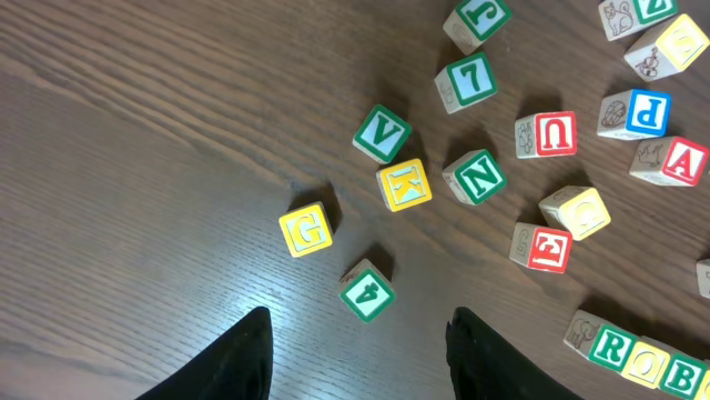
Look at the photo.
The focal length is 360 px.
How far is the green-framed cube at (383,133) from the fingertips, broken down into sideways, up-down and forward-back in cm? right: 1.8; up: 0.5; forward: 17.1
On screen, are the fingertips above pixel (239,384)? yes
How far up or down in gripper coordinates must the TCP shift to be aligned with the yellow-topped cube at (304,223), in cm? down: 5.1
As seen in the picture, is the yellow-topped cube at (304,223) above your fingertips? yes
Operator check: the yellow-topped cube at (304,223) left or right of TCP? left
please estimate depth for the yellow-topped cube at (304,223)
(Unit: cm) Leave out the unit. 24.8
